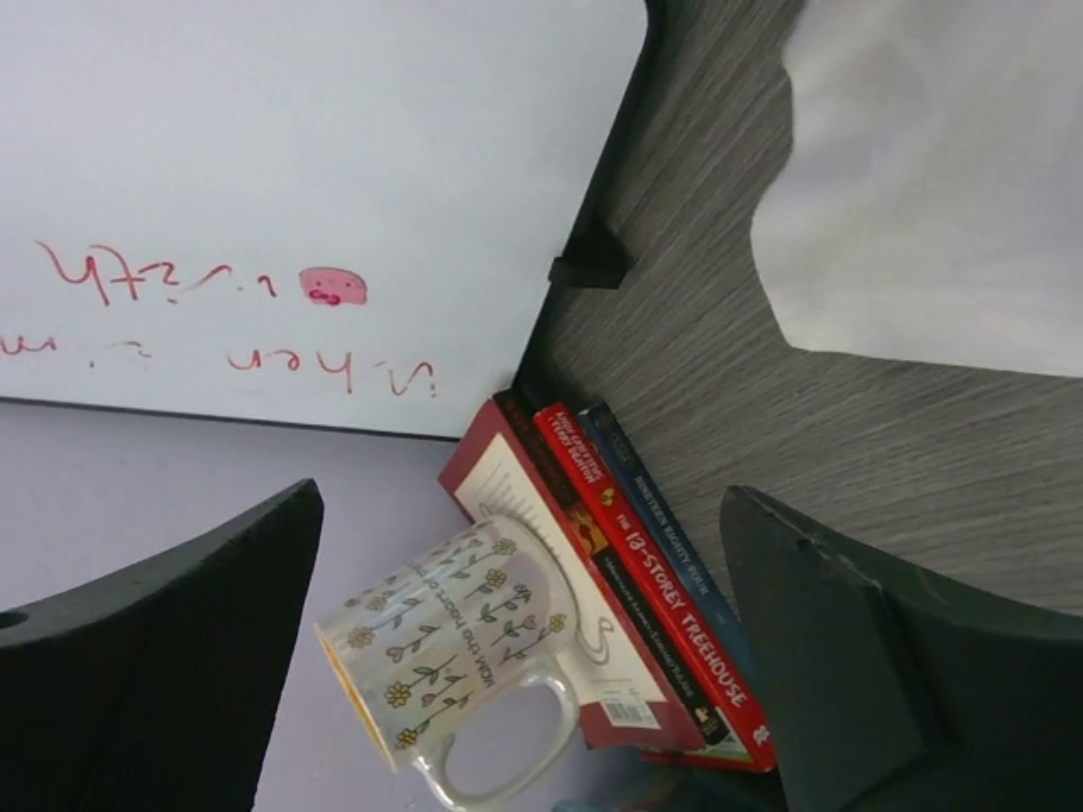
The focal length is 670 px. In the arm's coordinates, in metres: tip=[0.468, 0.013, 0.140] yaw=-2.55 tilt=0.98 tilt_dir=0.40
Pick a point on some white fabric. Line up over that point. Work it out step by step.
White fabric: pixel (919, 220)
Where the gripper would land: (844, 329)
Error right in the image ≈ 0.008 m
Error up in the image ≈ 0.037 m
Image right, in the arm's axes = (cos(yaw), sin(yaw)) = (cos(-2.55), sin(-2.55)) = (-0.830, -0.558)
Image up, in the arm's axes = (-sin(yaw), cos(yaw)) = (0.558, -0.830)
Move = error right × image right + error up × image up = 0.008 × (-0.830, -0.558) + 0.037 × (0.558, -0.830) = (0.014, -0.035) m
New position = tip + move = (0.468, 0.013) + (0.014, -0.035) = (0.482, -0.022) m
Length of the move = √(0.014² + (-0.035)²) = 0.038 m
Already lined up (within 0.02 m)? 0.038 ≥ 0.02, so no
